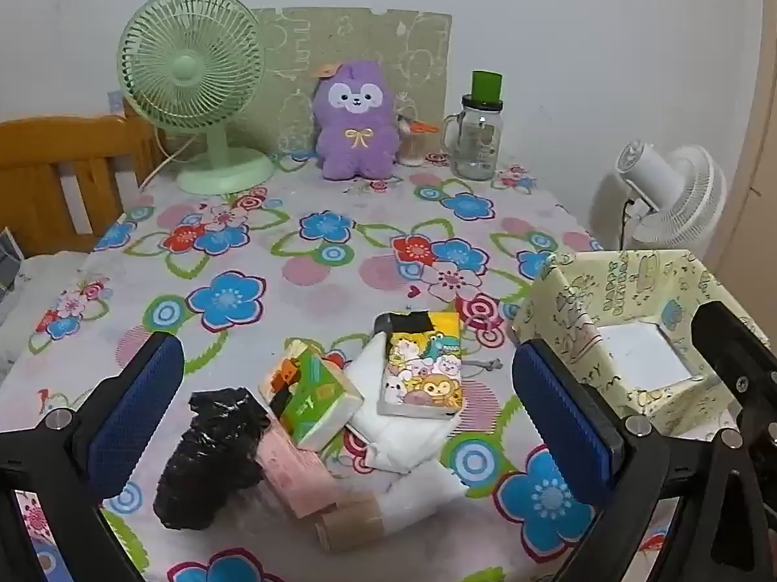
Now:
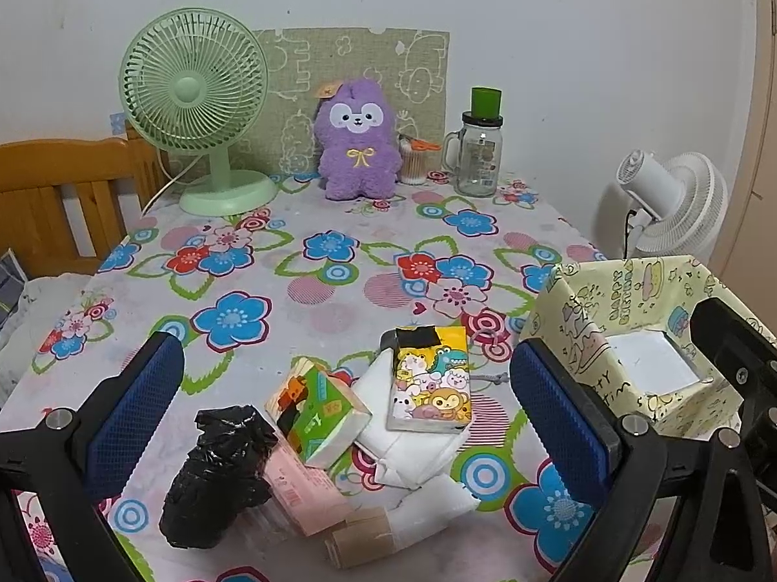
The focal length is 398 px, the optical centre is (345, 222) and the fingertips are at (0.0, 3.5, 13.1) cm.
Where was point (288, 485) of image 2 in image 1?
[280, 467]
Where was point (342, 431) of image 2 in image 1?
[334, 414]
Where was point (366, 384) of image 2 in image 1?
[359, 368]
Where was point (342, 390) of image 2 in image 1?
[335, 373]
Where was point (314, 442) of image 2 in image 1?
[306, 424]
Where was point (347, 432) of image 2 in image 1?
[339, 416]
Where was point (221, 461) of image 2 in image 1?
[214, 443]
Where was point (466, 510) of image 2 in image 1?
[455, 496]
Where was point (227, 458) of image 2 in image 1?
[220, 441]
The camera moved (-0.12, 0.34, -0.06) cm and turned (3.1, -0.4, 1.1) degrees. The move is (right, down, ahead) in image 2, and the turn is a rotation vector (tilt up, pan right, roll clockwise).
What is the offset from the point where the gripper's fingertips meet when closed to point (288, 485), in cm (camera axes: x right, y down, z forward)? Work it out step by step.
Same point in image 1: (280, 467)
Lens distortion: too large to triangulate
Depth by eye: about 22.0 cm
Right of the camera: about -3.8 cm
Down from the camera: about 17.4 cm
From the fingertips = (right, down, depth) - fingertips = (-3.8, 17.4, 22.0) - (0.0, 3.5, 13.1) = (-3.8, 13.9, 8.9) cm
Between the fingers? no
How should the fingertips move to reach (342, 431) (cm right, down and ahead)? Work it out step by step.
Same point in image 1: (334, 414)
Lens distortion: too large to triangulate
Depth by eye: about 23.8 cm
Right of the camera: about -0.2 cm
Down from the camera: about 13.9 cm
From the fingertips = (right, down, depth) - fingertips = (-0.2, 13.9, 23.8) - (0.0, 3.5, 13.1) = (-0.2, 10.4, 10.7) cm
Between the fingers? no
